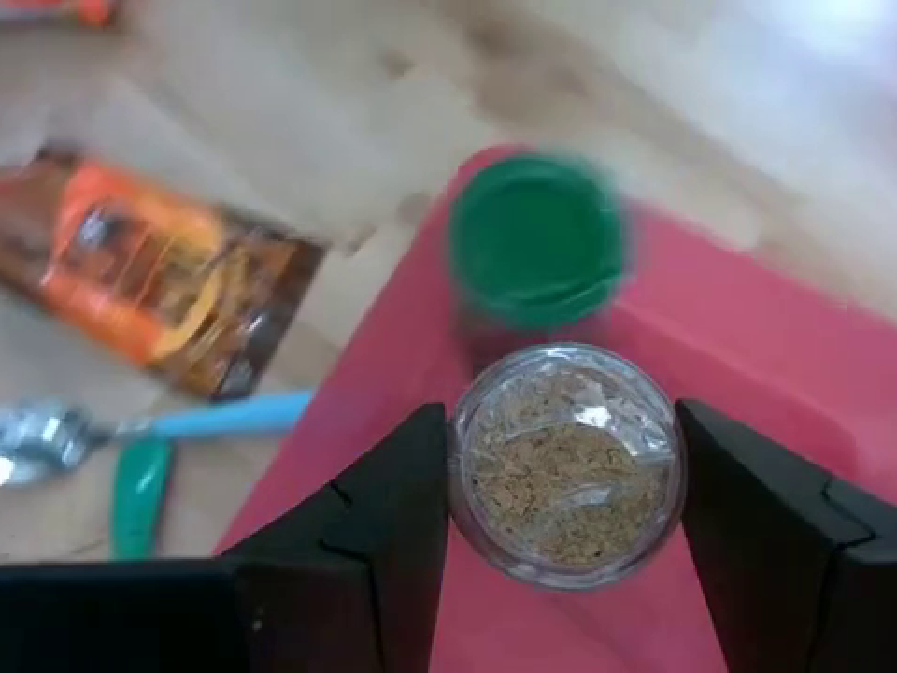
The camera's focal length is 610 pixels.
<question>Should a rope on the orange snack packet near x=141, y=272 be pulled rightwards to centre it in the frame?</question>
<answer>yes</answer>
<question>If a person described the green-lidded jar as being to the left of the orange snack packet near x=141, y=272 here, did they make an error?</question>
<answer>yes</answer>
